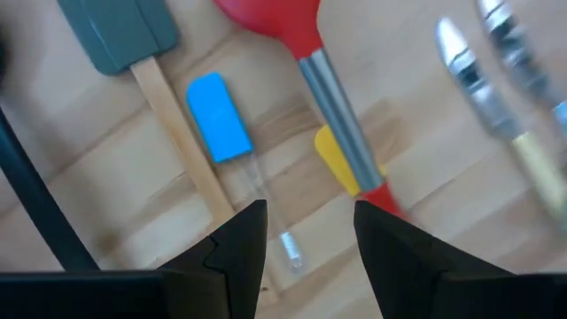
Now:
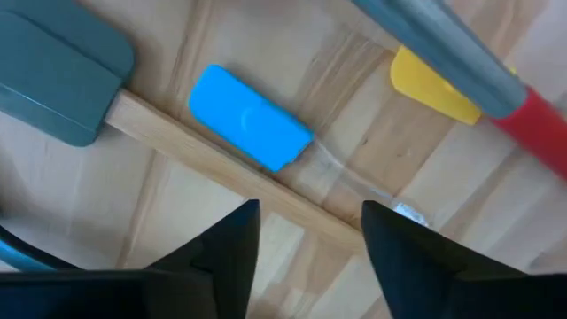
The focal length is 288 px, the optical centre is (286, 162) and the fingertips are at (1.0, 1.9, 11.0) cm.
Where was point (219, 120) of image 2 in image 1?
[201, 107]
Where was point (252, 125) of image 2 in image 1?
[220, 121]
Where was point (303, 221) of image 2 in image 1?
[216, 211]
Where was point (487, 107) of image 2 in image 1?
[362, 185]
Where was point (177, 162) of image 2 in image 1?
[157, 117]
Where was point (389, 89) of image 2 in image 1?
[311, 146]
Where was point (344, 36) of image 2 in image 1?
[298, 102]
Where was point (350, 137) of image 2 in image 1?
[275, 165]
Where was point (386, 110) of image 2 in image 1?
[305, 159]
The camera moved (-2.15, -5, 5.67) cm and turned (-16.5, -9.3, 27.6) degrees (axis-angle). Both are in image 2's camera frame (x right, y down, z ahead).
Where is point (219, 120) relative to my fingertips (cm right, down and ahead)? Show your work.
Match in image 1: (201, 107)
Lens distortion: small
With the camera's turn undone = (201, 107) rotated by (16.5, 9.3, -27.6) degrees = (208, 60)
Disparity in y = 60 − 120 = -60 px
Pixels from centre = 60 − 162 = -102 px
Depth = (focal length × move down − pixels from centre × move ahead) ÷ disparity = (288 × (-5) − (-102) × 5.67) ÷ (-60) = (-1440 − (-578.34)) ÷ (-60) = -861.66 ÷ (-60) = 14.4 cm
Right of the camera = (x − centre x) × depth ÷ focal length = (219 − 286) × 14.4 ÷ 288 = -3.4 cm
Down from the camera = (y − centre y) × depth ÷ focal length = (120 − 162) × 14.4 ÷ 288 = -2.1 cm
From the fingertips = (right, down, depth) − fingertips = (-3.4, -2.1, 14.4) − (1.0, 1.9, 11.0) = (-4.4, -4.0, 3.4) cm
If I closed now, would that point be between the fingertips? no
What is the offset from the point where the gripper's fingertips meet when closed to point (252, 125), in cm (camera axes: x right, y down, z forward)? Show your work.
Match in image 1: (220, 121)
Lens distortion: small
With the camera's turn undone = (220, 121) rotated by (16.5, 9.3, -27.6) degrees = (231, 63)
Disparity in y = 63 − 125 = -62 px
Pixels from centre = 63 − 162 = -99 px
Depth = (focal length × move down − pixels from centre × move ahead) ÷ disparity = (288 × (-5) − (-99) × 5.67) ÷ (-62) = (-1440 − (-561.33)) ÷ (-62) = -878.67 ÷ (-62) = 14.2 cm
Right of the camera = (x − centre x) × depth ÷ focal length = (252 − 286) × 14.2 ÷ 288 = -1.7 cm
Down from the camera = (y − centre y) × depth ÷ focal length = (125 − 162) × 14.2 ÷ 288 = -1.8 cm
From the fingertips = (right, down, depth) − fingertips = (-1.7, -1.8, 14.2) − (1.0, 1.9, 11.0) = (-2.7, -3.7, 3.2) cm
If I closed now, would that point be between the fingertips? no
